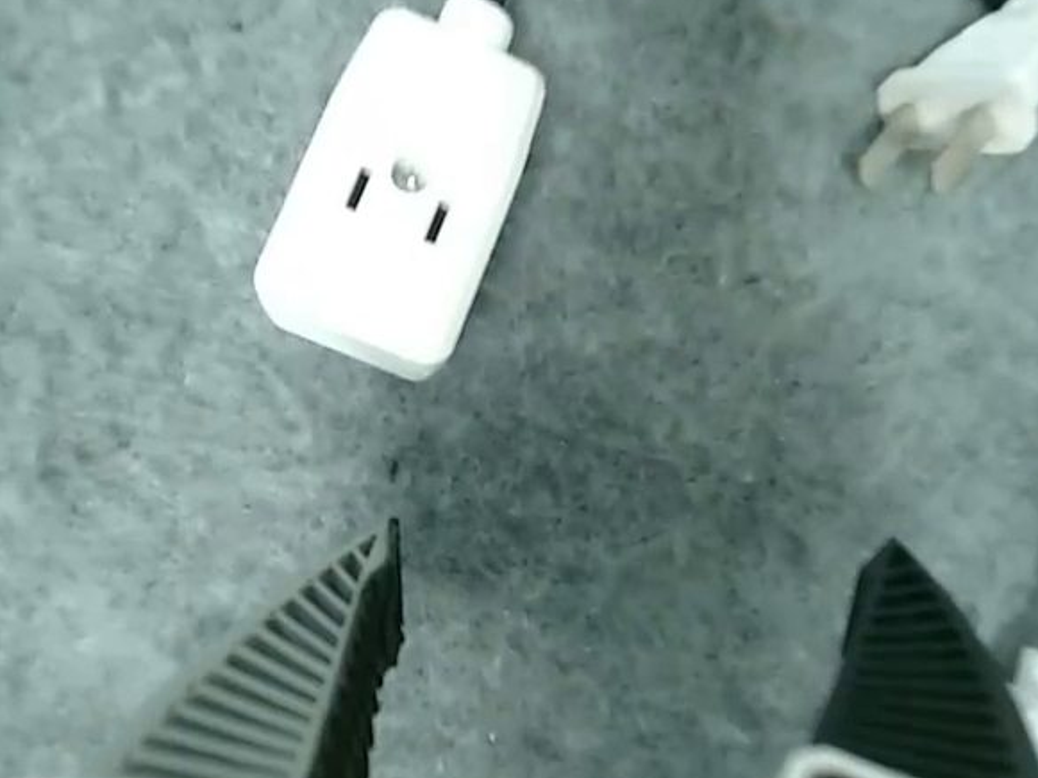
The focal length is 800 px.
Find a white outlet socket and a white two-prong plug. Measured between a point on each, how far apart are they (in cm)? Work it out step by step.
White outlet socket: at (397, 190), depth ≈ 11.3 cm
White two-prong plug: at (958, 101), depth ≈ 13.2 cm
Gap in the image plane ≈ 9.2 cm
Depth gap = 13.2 - 11.3 = 1.9 cm
Distance = √(gap in the image plane² + depth gap²) = √(9.2² + 1.9²) = 9.4 cm
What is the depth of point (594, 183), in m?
0.138
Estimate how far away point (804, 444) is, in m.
0.144
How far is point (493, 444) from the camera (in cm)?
13.8
